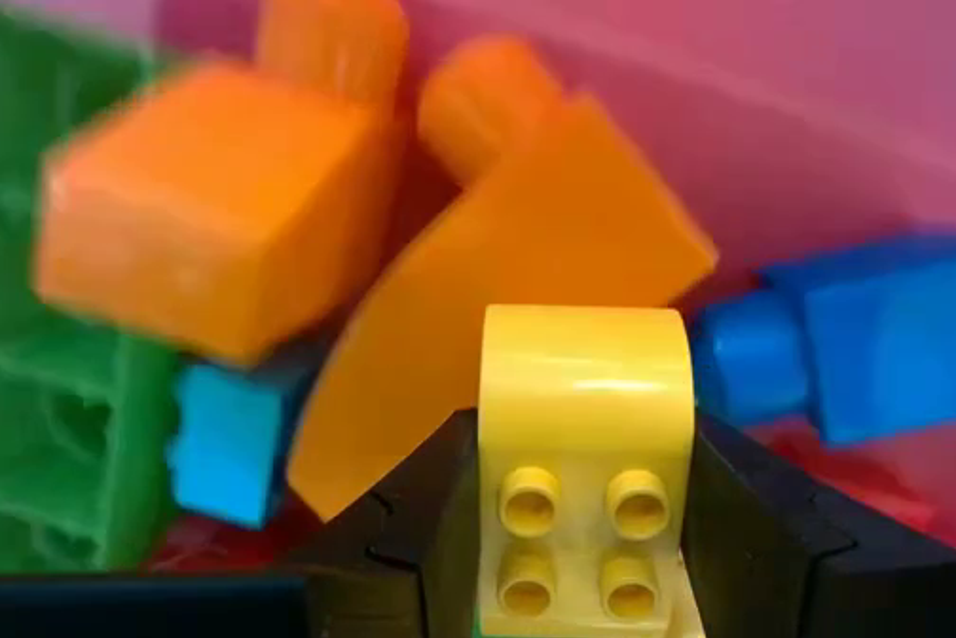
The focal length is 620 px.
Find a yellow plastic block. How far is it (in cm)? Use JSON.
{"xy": [588, 405], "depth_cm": 8.8}
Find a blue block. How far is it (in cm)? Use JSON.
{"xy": [875, 344], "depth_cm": 11.3}
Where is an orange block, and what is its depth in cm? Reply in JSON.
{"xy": [217, 198], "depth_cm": 8.3}
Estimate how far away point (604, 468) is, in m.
0.089
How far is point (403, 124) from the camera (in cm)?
12.5
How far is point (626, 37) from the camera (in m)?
0.130
